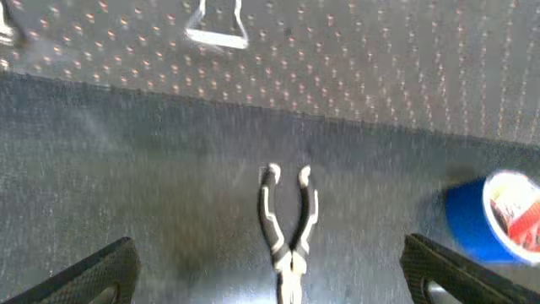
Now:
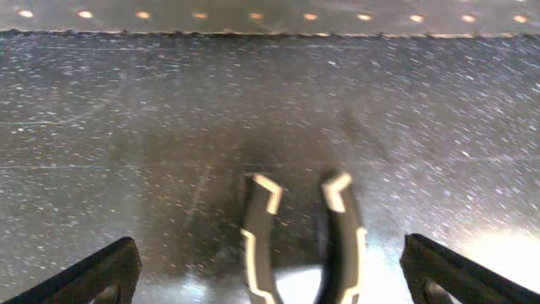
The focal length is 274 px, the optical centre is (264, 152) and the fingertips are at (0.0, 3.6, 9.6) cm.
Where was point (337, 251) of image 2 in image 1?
[305, 204]
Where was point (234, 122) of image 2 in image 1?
[257, 144]
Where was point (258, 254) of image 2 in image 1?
[269, 198]
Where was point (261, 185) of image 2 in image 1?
[272, 167]
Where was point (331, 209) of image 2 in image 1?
[302, 184]
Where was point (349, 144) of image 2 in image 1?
[310, 159]
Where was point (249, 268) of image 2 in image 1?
[264, 203]
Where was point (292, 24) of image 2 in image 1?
[286, 106]
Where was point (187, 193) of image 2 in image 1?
[234, 173]
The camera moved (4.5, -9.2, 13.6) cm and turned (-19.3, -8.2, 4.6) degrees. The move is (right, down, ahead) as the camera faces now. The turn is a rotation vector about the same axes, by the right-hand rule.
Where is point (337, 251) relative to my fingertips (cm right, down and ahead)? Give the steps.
Same point in image 1: (305, 204)
Lens distortion: small
With the camera's turn undone = (305, 204) rotated by (19.3, 8.2, -4.6) degrees = (347, 106)
Parallax in y = 106 - 251 = -145 px
Pixels from centre = 106 - 152 = -46 px
Depth = (focal length * move down - pixels from centre * move ahead) / parallax = (274 * (-9.2) - (-46) * 13.6) / (-145) = (-2520.8 - (-625.6)) / (-145) = -1895.2 / (-145) = 13.1 cm
Right of the camera = (x - centre x) * depth / focal length = (337 - 264) * 13.1 / 274 = 3.5 cm
Down from the camera = (y - centre y) * depth / focal length = (251 - 152) * 13.1 / 274 = 4.7 cm
From the fingertips = (right, down, depth) - fingertips = (3.5, 4.7, 13.1) - (0.0, 3.6, 9.6) = (3.5, 1.1, 3.5) cm
Between the fingers? no
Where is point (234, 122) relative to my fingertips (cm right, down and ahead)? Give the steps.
Same point in image 1: (257, 144)
Lens distortion: small
With the camera's turn undone = (257, 144) rotated by (19.3, 8.2, -4.6) degrees = (293, 46)
Parallax in y = 46 - 122 = -76 px
Pixels from centre = 46 - 152 = -106 px
Depth = (focal length * move down - pixels from centre * move ahead) / parallax = (274 * (-9.2) - (-106) * 13.6) / (-76) = (-2520.8 - (-1441.6)) / (-76) = -1079.2 / (-76) = 14.2 cm
Right of the camera = (x - centre x) * depth / focal length = (234 - 264) * 14.2 / 274 = -1.6 cm
Down from the camera = (y - centre y) * depth / focal length = (122 - 152) * 14.2 / 274 = -1.6 cm
From the fingertips = (right, down, depth) - fingertips = (-1.6, -1.6, 14.2) - (0.0, 3.6, 9.6) = (-1.6, -5.2, 4.6) cm
Between the fingers? no
